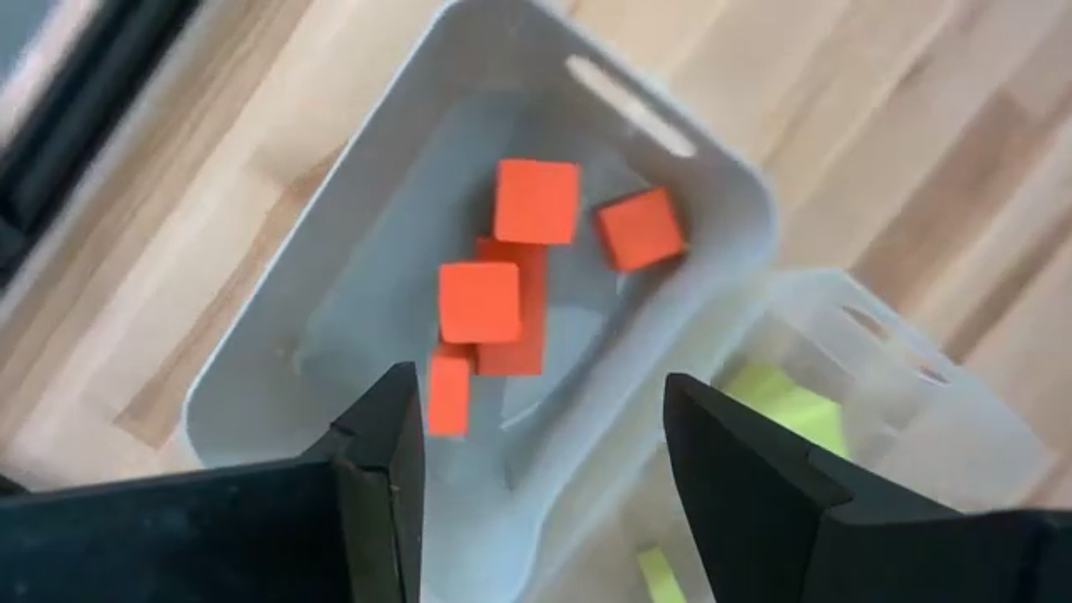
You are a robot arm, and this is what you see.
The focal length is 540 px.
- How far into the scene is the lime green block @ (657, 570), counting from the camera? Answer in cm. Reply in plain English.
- The distance between the lens and the lime green block @ (657, 570) is 27.6 centimetres.
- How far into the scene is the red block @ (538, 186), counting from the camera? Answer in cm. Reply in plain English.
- The distance between the lens and the red block @ (538, 186) is 20.4 centimetres.
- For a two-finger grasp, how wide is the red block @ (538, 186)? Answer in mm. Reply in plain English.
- Edge to edge, the red block @ (538, 186) spans 31 millimetres.
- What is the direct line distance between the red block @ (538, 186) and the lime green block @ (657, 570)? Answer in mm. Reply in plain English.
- The segment joining the red block @ (538, 186) and the lime green block @ (657, 570) has a length of 203 millimetres.
